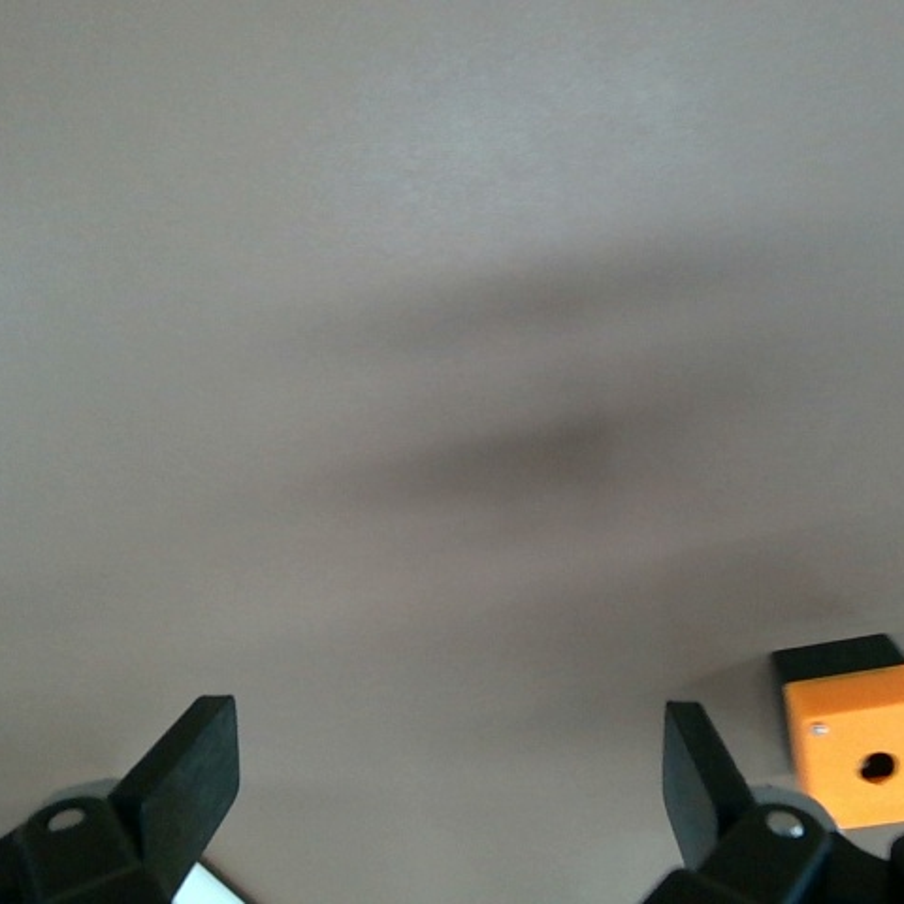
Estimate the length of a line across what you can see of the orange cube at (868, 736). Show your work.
Actual span: about 9.9 cm
Opposite edges: (853, 640), (883, 824)
Span in the image = sqrt((883 - 853)^2 + (824 - 640)^2) = 186 px
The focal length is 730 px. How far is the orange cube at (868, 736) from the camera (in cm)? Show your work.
Distance = focal length * actual span / span in the image = 730 * 9.9 / 186 = 38.9 cm
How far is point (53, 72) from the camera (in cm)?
35.6
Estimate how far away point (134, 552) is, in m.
0.440
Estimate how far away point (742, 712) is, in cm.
45.4
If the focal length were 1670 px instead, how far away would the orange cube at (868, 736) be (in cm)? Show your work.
Distance = focal length * actual span / span in the image = 1670 * 9.9 / 186 = 88.9 cm
